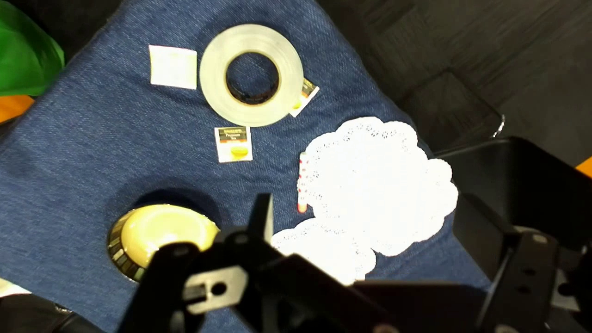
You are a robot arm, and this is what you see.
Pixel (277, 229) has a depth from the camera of 685 mm.
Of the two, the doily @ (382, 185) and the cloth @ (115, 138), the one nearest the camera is the cloth.
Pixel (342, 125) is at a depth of 591 mm.
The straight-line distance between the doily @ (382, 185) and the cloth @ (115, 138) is 482 mm.
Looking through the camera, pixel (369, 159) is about 637 mm away.
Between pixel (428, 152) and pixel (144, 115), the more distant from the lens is pixel (428, 152).
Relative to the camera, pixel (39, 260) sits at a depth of 635 mm.
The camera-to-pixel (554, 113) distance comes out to 1550 mm.
